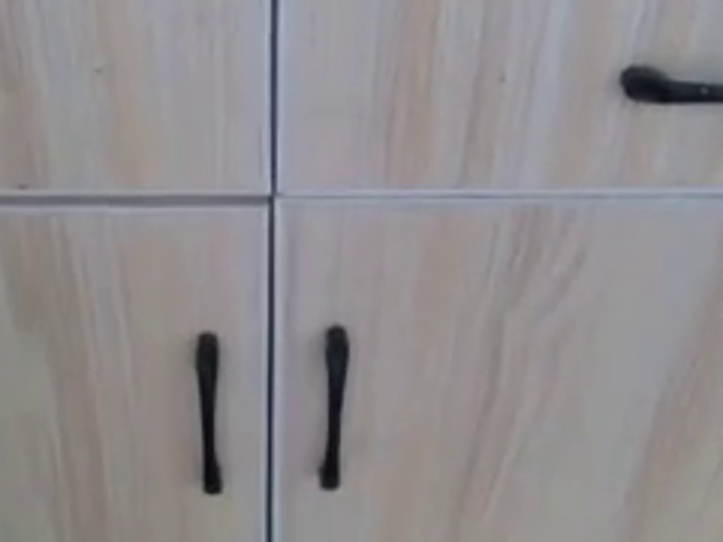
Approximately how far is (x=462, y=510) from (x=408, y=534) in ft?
0.138

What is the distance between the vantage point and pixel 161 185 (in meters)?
0.481

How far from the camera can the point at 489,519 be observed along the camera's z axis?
68.4 cm

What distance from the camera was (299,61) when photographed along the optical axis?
1.458 ft

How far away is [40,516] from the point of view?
64.2 cm

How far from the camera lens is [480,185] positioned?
0.501m

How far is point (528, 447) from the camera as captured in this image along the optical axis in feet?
2.102

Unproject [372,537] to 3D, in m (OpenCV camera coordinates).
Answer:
(0.006, 0.186, 0.684)

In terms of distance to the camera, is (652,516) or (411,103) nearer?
(411,103)

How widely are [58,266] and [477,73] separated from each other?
234 millimetres

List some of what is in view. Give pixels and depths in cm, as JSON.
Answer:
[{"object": "cupboard doors", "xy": [248, 408], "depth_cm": 59.1}]

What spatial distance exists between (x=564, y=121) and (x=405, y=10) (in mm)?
101

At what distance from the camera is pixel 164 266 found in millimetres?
514

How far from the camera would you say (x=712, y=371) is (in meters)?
0.613

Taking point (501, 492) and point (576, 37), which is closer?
point (576, 37)

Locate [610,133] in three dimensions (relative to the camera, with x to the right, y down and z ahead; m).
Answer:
(0.119, -0.066, 0.489)

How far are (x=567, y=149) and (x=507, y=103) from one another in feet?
0.141
